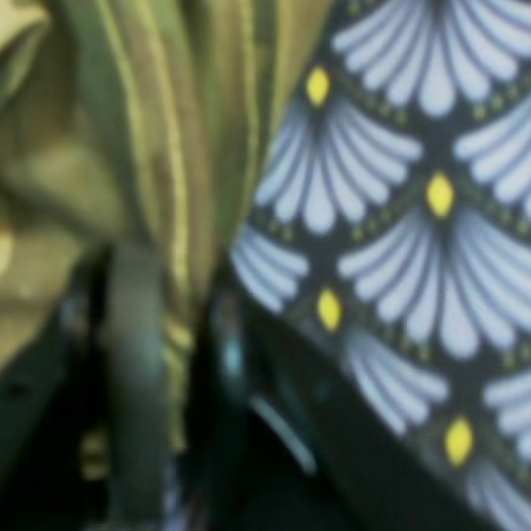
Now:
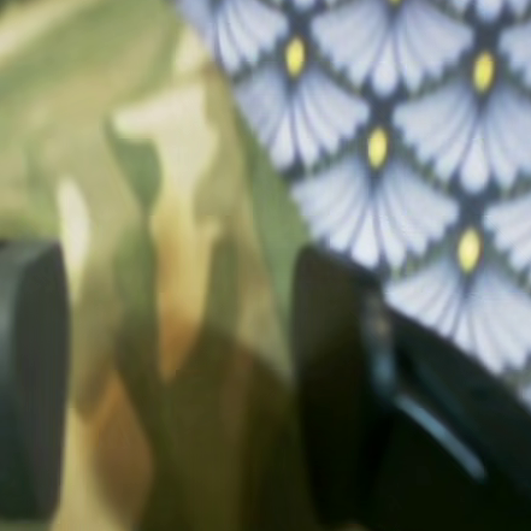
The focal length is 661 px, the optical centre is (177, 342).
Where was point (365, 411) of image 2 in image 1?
on the gripper
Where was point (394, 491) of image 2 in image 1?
on the gripper
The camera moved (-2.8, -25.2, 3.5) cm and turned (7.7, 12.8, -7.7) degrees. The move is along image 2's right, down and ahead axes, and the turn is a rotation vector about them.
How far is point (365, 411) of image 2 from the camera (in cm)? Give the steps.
Same point in image 1: it moves with the camera, so can't triangulate
Depth by eye ≈ 8.2 cm
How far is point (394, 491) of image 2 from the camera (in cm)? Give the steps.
Same point in image 1: it moves with the camera, so can't triangulate
Depth by eye ≈ 8.5 cm
